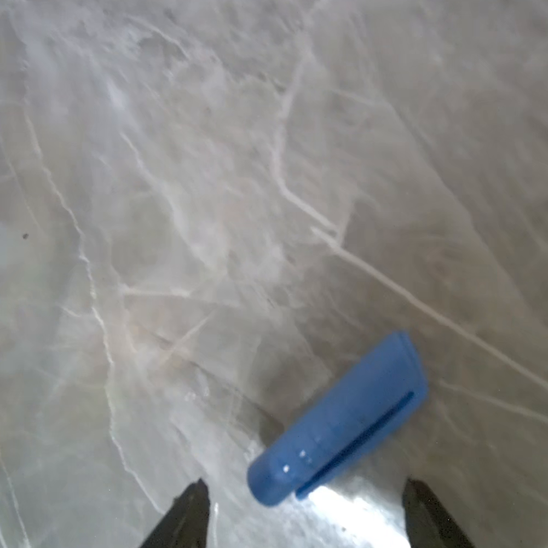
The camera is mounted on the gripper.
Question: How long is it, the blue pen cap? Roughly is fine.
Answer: about 2 inches

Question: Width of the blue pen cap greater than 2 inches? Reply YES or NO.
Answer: NO

